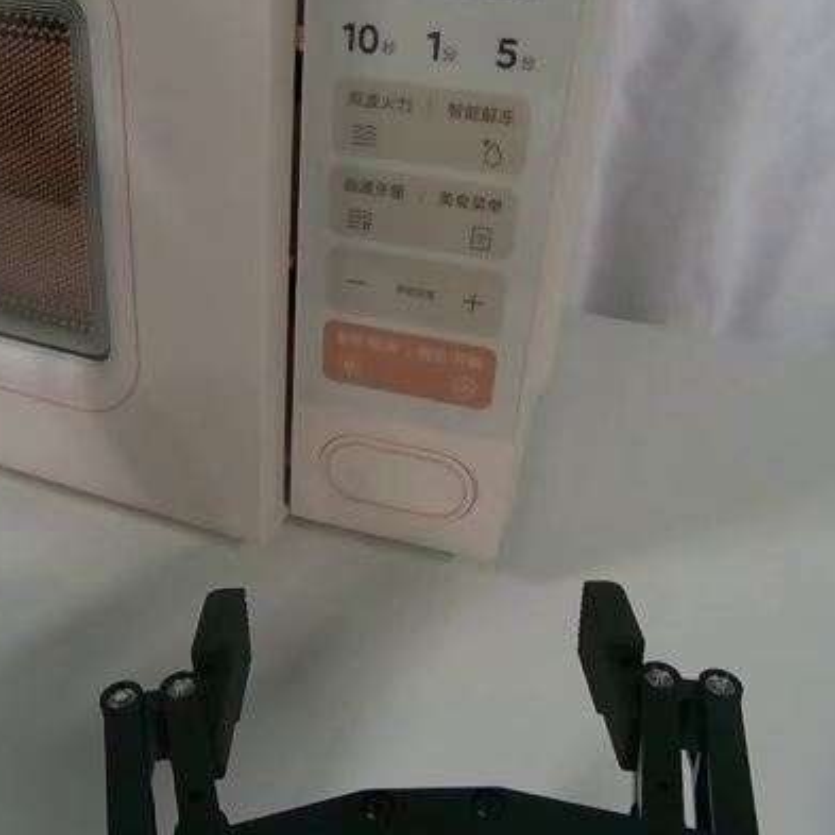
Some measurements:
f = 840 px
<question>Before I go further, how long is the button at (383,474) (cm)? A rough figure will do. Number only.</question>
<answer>6</answer>
